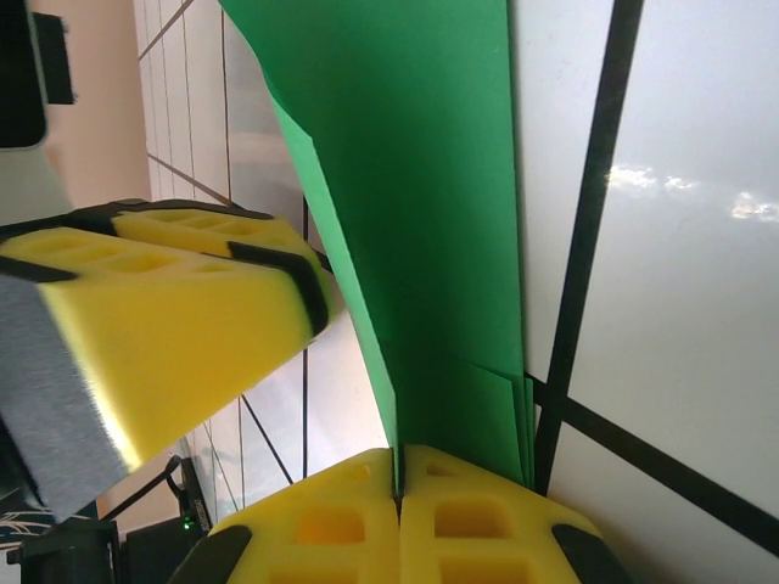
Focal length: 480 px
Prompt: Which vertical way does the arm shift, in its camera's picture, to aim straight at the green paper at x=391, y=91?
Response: Up.

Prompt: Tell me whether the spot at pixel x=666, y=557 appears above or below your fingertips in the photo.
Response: Below.

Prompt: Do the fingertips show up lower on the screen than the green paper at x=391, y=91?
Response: Yes.

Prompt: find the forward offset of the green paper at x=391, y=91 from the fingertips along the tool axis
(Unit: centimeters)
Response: 2.4 centimetres.

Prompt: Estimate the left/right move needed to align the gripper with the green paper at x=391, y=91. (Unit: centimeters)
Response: 0.2 centimetres to the left.

